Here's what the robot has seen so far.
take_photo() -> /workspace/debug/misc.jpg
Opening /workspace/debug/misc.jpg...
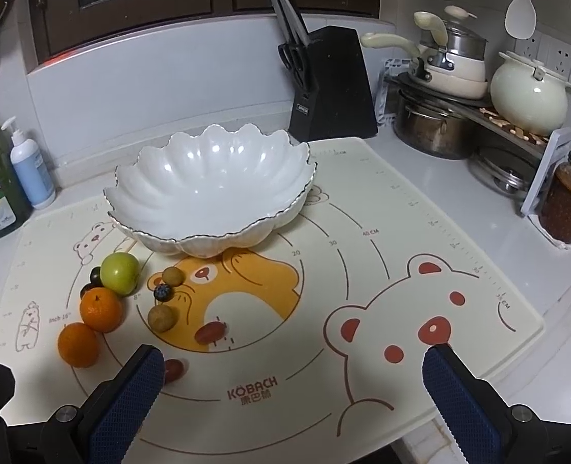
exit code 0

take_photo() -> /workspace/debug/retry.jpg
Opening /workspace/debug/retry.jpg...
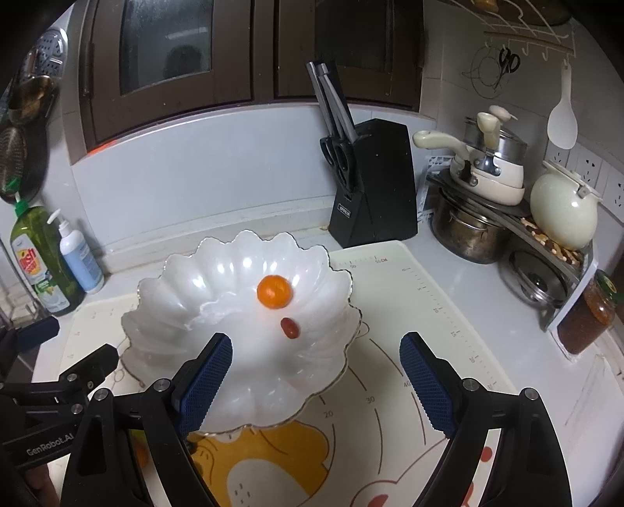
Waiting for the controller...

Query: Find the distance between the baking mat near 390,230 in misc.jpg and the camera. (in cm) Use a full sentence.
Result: The image puts the baking mat near 390,230 in misc.jpg at a depth of 40.8 centimetres.
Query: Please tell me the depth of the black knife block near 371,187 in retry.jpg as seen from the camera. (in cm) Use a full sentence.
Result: The camera is separated from the black knife block near 371,187 in retry.jpg by 36.2 centimetres.
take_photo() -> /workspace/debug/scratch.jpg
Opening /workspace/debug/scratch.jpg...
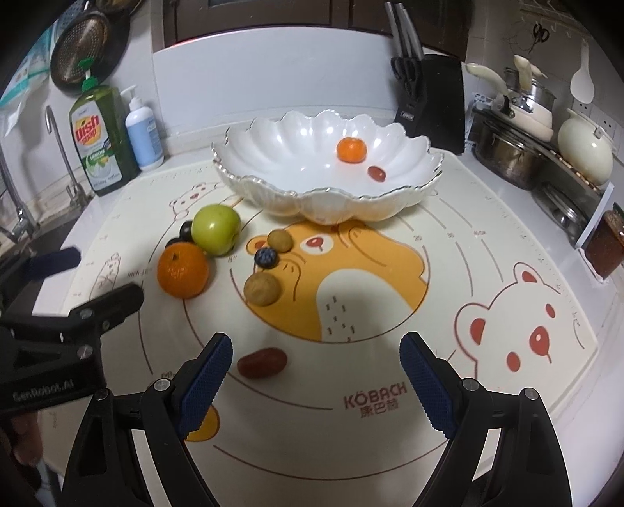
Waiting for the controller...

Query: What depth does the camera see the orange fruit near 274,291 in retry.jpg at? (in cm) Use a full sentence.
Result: The scene depth at the orange fruit near 274,291 in retry.jpg is 31.2 centimetres.
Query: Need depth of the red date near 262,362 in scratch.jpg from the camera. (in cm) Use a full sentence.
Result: The red date near 262,362 in scratch.jpg lies at roughly 14.2 centimetres from the camera.
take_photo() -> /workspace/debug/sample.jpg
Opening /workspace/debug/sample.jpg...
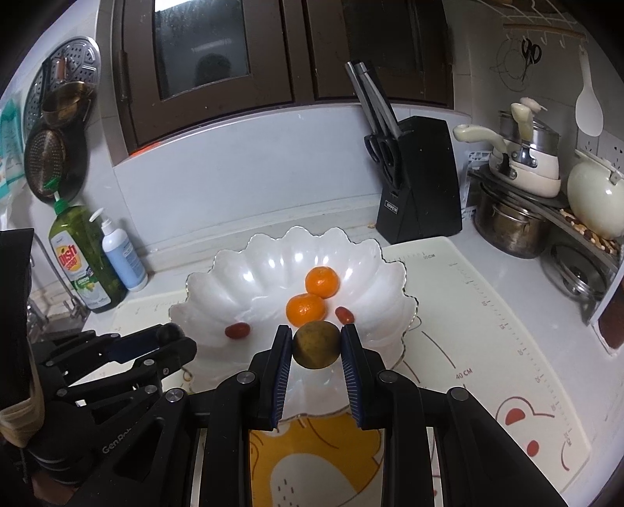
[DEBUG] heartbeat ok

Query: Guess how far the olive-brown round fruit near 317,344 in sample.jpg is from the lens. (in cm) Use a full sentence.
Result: The olive-brown round fruit near 317,344 in sample.jpg lies at roughly 11.3 centimetres from the camera.
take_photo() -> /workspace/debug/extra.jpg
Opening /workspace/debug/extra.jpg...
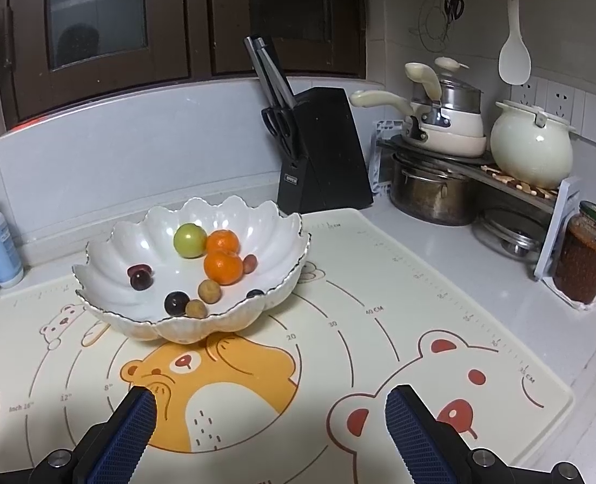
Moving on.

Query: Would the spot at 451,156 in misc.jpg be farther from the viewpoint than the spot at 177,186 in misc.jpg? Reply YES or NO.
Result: YES
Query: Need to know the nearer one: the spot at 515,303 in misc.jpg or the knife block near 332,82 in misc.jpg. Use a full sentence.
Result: Of the spot at 515,303 in misc.jpg and the knife block near 332,82 in misc.jpg, the lower depth value goes to the spot at 515,303 in misc.jpg.
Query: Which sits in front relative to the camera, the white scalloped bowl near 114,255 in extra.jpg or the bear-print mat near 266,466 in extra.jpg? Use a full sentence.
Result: Between the white scalloped bowl near 114,255 in extra.jpg and the bear-print mat near 266,466 in extra.jpg, the one more in the foreground is the bear-print mat.
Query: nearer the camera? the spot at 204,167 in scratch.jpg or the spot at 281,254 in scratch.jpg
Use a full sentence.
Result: The nearer to the camera, of the spot at 204,167 in scratch.jpg and the spot at 281,254 in scratch.jpg, is the spot at 281,254 in scratch.jpg.
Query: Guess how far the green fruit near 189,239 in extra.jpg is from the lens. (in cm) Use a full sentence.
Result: The camera sees the green fruit near 189,239 in extra.jpg at a depth of 44.1 centimetres.
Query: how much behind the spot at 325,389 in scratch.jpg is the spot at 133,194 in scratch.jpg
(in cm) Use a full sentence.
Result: Relative to the camera, the spot at 133,194 in scratch.jpg is deeper than the spot at 325,389 in scratch.jpg by 17.2 centimetres.
